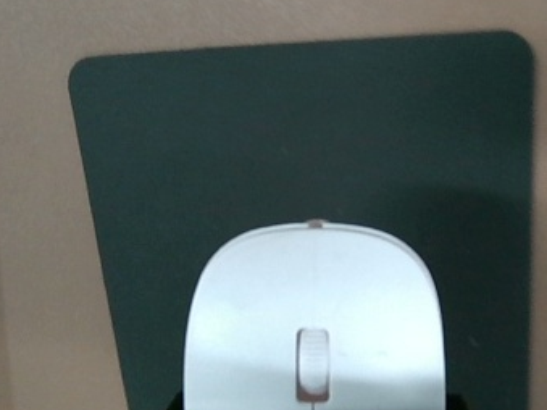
For the spot at (512, 297) and the spot at (39, 76), which is farther from the camera?
(A) the spot at (512, 297)
(B) the spot at (39, 76)
B

Tell me: the spot at (226, 79) or the spot at (31, 209), which is nearer the camera?
(A) the spot at (226, 79)
(B) the spot at (31, 209)
A

Determine whether the spot at (376, 331) is located at a distance greater than 0.087 m from the camera.
(A) No
(B) Yes
B

Which of the spot at (65, 309) and the spot at (391, 10) is the camera farther from?
(A) the spot at (65, 309)
(B) the spot at (391, 10)
A

Distance between the spot at (376, 331) and the spot at (512, 297) please
(A) 0.094 m
(B) 0.326 m
(C) 0.175 m
(D) 0.050 m
A

